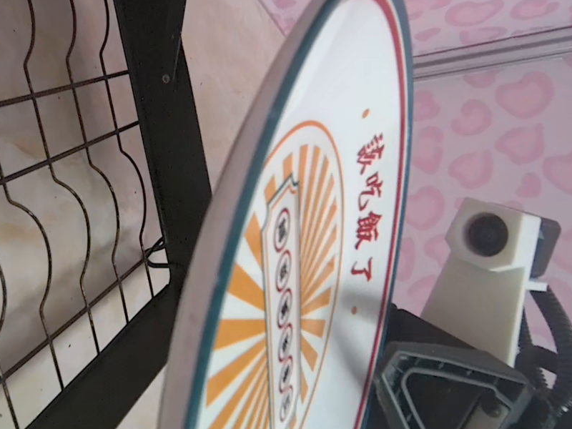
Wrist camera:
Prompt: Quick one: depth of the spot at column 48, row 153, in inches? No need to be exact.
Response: about 11 in

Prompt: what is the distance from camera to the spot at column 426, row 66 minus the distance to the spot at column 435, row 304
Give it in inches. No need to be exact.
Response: about 24 in

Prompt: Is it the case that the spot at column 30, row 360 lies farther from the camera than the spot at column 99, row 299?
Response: no

